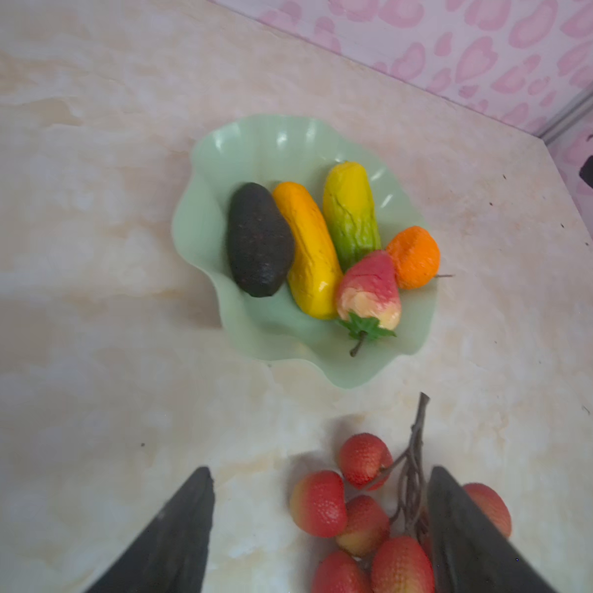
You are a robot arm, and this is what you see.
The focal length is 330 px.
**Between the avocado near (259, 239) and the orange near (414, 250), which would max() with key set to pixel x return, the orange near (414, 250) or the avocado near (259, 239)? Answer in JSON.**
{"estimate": "the orange"}

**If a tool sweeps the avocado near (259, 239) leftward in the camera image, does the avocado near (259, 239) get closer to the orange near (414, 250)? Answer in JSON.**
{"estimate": "no"}

